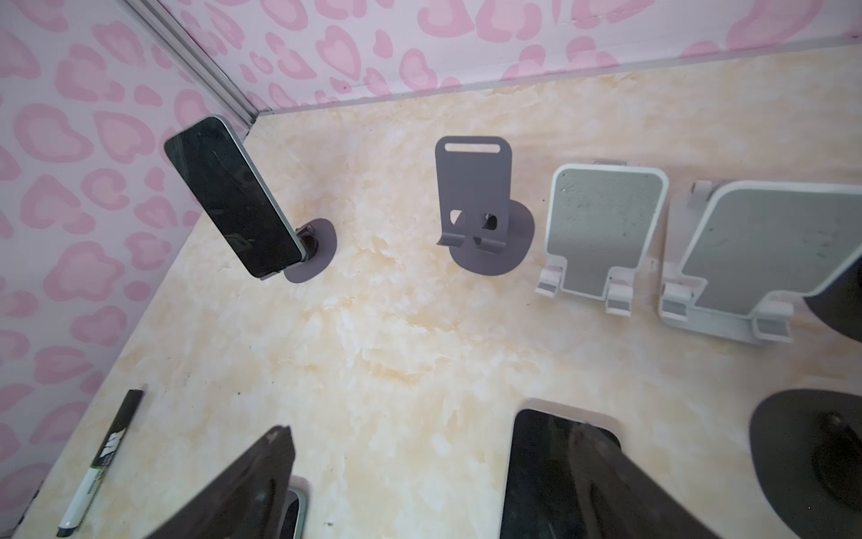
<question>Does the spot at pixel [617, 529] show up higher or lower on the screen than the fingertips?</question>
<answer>Lower</answer>
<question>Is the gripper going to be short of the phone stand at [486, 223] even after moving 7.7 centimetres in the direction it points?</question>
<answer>Yes</answer>
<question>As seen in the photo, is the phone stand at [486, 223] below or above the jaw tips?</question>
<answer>Above</answer>
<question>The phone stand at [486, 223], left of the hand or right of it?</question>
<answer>right</answer>
